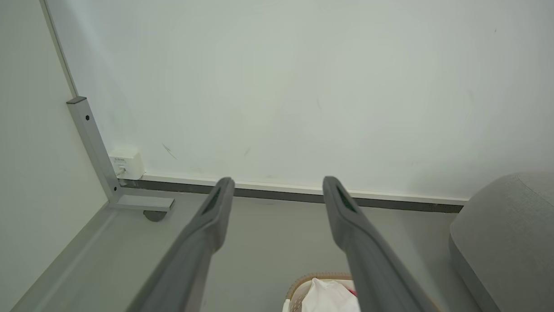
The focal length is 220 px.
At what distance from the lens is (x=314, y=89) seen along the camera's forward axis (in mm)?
620

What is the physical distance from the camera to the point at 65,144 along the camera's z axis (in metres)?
0.486

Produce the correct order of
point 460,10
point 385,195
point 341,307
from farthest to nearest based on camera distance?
point 385,195 → point 460,10 → point 341,307

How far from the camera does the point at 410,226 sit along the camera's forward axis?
754 millimetres

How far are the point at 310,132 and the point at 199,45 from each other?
0.388m

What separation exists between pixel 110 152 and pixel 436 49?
1.004m

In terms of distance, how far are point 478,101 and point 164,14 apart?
87.5 centimetres

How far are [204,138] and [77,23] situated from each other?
43.4cm

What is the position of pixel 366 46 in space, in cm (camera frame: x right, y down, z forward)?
(22.7, -27.5, 56.5)

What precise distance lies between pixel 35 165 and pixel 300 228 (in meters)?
0.676

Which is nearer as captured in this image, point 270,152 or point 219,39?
point 219,39

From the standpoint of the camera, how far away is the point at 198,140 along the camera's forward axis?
707mm

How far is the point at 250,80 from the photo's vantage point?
61.3 cm

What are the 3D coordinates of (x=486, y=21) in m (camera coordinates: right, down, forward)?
(0.509, -0.328, 0.525)

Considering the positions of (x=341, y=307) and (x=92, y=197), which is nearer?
(x=341, y=307)

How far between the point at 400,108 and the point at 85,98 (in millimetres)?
825

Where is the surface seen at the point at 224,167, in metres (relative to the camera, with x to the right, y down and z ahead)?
(-0.182, 0.039, 0.754)

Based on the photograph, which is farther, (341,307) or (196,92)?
(196,92)

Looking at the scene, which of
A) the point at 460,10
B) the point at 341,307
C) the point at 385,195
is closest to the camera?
the point at 341,307

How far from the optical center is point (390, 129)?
26.48 inches

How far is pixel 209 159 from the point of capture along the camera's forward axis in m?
0.741

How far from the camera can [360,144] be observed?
2.297 ft

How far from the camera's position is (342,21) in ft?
1.775
